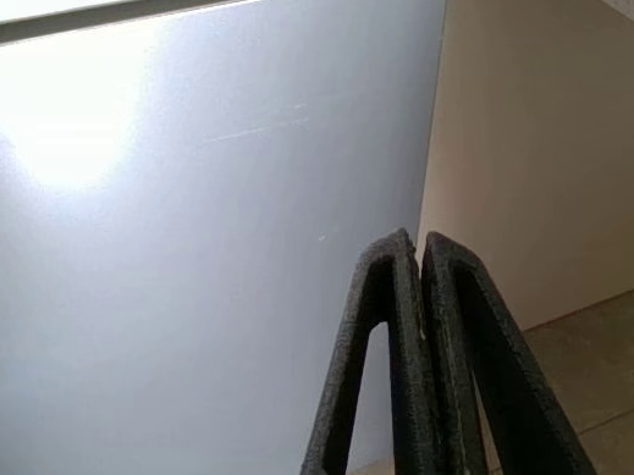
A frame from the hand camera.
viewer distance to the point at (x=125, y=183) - 715 mm
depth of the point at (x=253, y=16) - 679 mm
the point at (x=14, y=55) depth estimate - 605 mm
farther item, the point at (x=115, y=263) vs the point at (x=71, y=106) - the point at (x=115, y=263)
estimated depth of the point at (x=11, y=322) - 747 mm
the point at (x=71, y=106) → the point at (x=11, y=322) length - 228 mm
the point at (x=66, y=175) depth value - 683 mm
